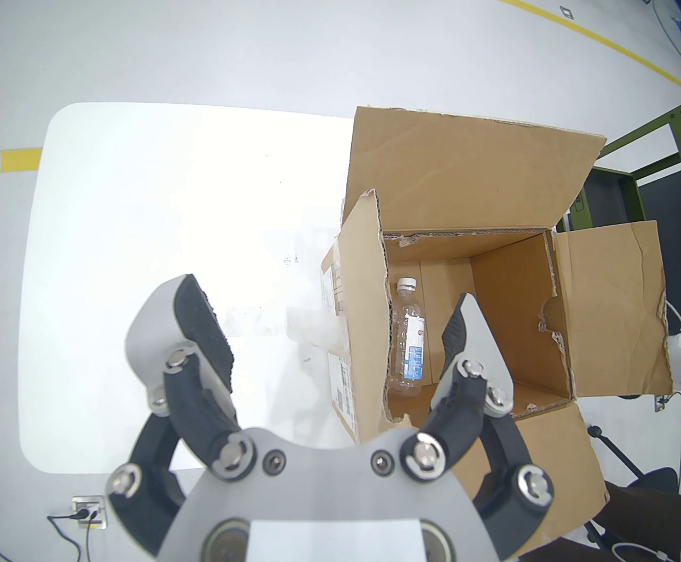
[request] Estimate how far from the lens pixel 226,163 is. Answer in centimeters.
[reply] That's 42.6 centimeters.
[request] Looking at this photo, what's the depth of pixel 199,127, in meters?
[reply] Roughly 0.424 meters from the viewpoint.
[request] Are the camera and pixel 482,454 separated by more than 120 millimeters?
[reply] yep
